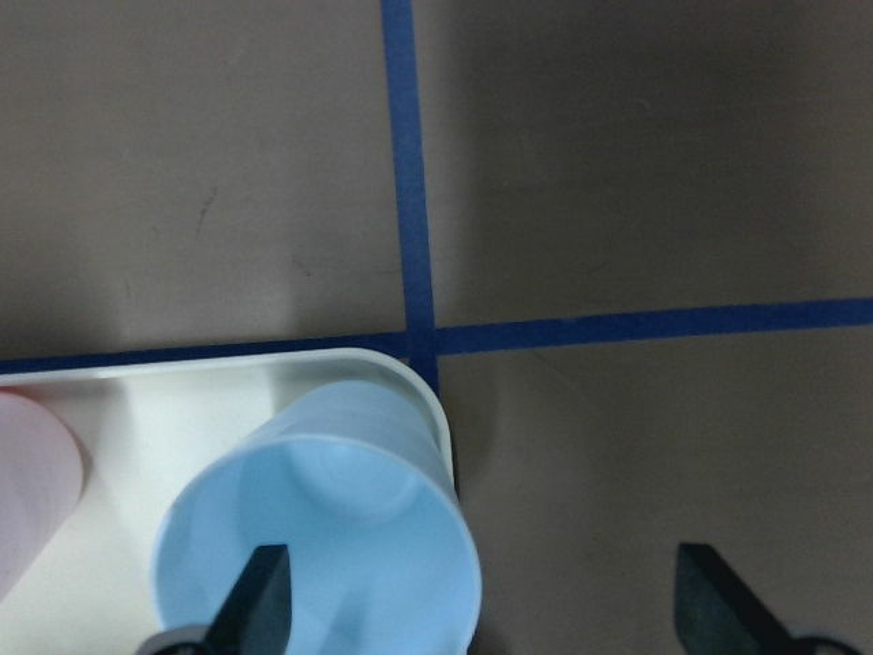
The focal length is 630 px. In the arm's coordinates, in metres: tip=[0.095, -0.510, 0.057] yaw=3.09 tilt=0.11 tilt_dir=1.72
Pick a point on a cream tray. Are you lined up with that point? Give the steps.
Cream tray: pixel (203, 410)
Going straight down, the gripper lands at: (471, 456)
Gap right in the image ≈ -0.091 m
Gap up in the image ≈ 0.019 m
Image right, in the arm's axes = (cos(yaw), sin(yaw)) = (cos(3.09), sin(3.09)) = (-0.999, 0.052)
Image up, in the arm's axes = (-sin(yaw), cos(yaw)) = (-0.052, -0.999)
Move = gap right × image right + gap up × image up = -0.091 × (-0.999, 0.052) + 0.019 × (-0.052, -0.999) = (0.090, -0.024) m
Goal = tip + move = (0.095, -0.510) + (0.090, -0.024) = (0.185, -0.534) m
Distance to move = √(0.090² + (-0.024)²) = 0.093 m
Lined up (within 0.02 m)? 0.093 ≥ 0.02, so no
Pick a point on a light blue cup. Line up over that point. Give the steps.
Light blue cup: pixel (326, 546)
Going straight down, the gripper lands at: (471, 456)
Gap right in the image ≈ -0.048 m
Gap up in the image ≈ -0.020 m
Image right, in the arm's axes = (cos(yaw), sin(yaw)) = (cos(3.09), sin(3.09)) = (-0.999, 0.052)
Image up, in the arm's axes = (-sin(yaw), cos(yaw)) = (-0.052, -0.999)
Move = gap right × image right + gap up × image up = -0.048 × (-0.999, 0.052) + (-0.020) × (-0.052, -0.999) = (0.049, 0.017) m
Goal = tip + move = (0.095, -0.510) + (0.049, 0.017) = (0.144, -0.493) m
Distance to move = √(0.049² + 0.017²) = 0.052 m
Already lined up (within 0.02 m)? 0.052 ≥ 0.02, so no
